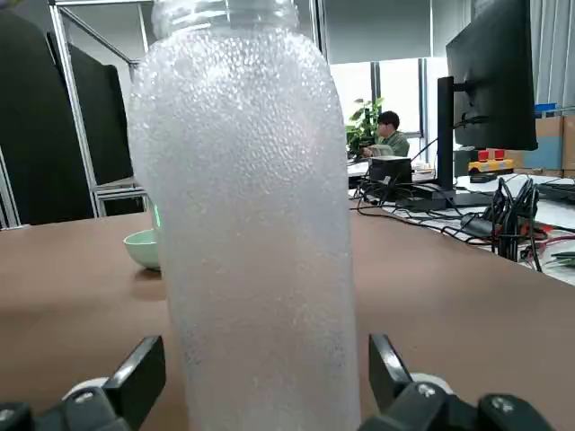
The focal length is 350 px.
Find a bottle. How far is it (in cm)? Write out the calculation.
Position in the image: (252, 225)
Opposite edges: (160, 221), (348, 209)
Span in the image = sqrt((348 - 160)^2 + (221 - 209)^2) = 188 px
Real span: about 7.0 cm
Distance = focal length * real span / span in the image = 350 * 7.0 / 188 = 13.0 cm
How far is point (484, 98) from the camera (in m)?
0.82
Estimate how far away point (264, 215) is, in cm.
12.0
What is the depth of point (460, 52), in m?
0.91
